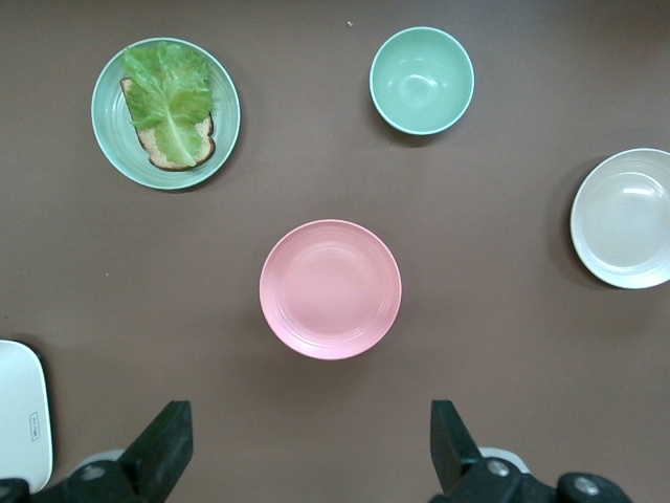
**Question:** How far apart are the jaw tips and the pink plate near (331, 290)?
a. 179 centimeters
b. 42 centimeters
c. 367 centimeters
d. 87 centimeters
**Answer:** b

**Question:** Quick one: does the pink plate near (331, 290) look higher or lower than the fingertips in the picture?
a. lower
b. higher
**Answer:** b

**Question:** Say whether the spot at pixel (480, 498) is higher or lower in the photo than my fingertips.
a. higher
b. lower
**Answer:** b

